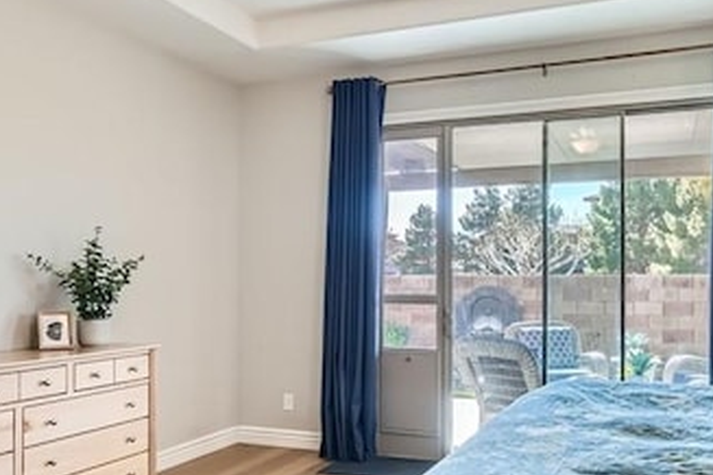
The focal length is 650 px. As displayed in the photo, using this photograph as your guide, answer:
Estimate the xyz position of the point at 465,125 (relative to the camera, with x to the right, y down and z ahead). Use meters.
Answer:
(0.78, -0.78, 4.57)

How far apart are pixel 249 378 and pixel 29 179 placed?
2.16m

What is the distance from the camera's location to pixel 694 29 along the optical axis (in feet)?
12.6

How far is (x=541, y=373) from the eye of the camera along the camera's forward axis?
164 inches

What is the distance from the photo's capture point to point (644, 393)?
2326 millimetres

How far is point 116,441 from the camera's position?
3.44 m

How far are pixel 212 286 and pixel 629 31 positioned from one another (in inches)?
132

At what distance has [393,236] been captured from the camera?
15.6 feet

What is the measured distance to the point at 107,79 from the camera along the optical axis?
13.8 feet

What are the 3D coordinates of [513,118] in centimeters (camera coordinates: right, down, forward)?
(109, -81, 443)

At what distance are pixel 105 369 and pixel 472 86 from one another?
2.89 meters

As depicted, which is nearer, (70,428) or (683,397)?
(683,397)

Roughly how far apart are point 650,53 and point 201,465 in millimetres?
3963

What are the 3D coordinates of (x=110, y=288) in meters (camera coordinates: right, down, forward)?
(-1.33, 0.30, 3.78)

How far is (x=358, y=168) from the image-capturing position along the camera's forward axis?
15.3 ft

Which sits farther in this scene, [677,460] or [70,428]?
[70,428]

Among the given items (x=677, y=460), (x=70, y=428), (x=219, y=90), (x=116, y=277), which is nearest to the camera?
(x=677, y=460)

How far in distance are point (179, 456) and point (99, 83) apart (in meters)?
2.43

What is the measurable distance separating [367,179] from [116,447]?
2.31 meters

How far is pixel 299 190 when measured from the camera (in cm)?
502

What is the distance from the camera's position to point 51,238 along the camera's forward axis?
380 cm

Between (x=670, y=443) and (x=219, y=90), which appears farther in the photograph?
(x=219, y=90)

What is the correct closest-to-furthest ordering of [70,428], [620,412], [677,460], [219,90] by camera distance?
[677,460] < [620,412] < [70,428] < [219,90]
